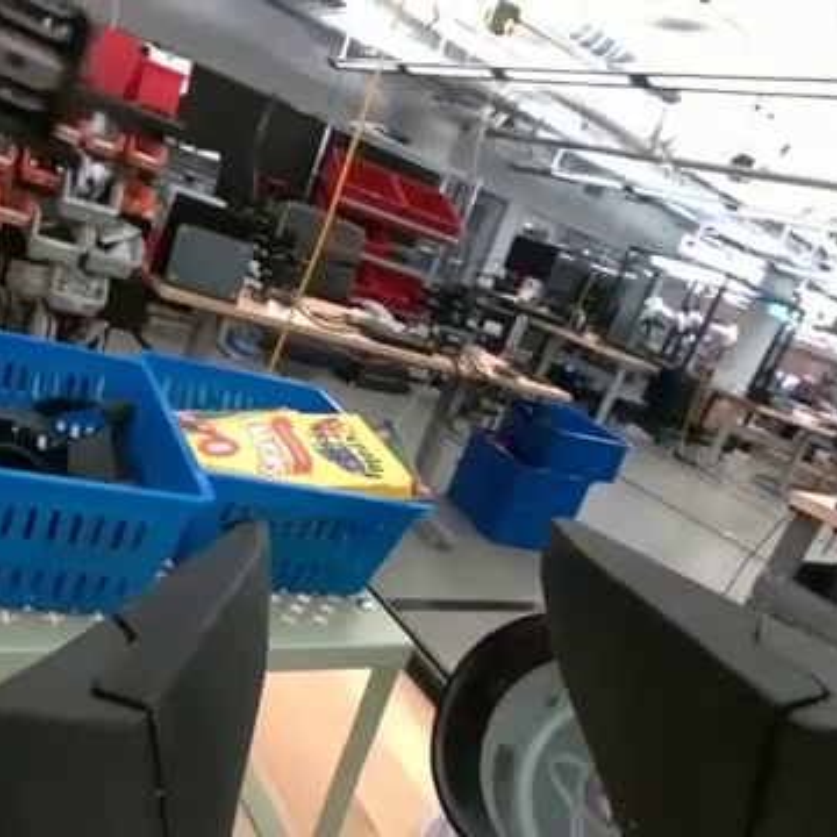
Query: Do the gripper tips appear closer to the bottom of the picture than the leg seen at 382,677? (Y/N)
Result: N
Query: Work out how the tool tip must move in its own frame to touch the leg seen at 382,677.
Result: right by 11mm, then down by 167mm, then forward by 174mm
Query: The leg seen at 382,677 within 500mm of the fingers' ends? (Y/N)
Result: Y
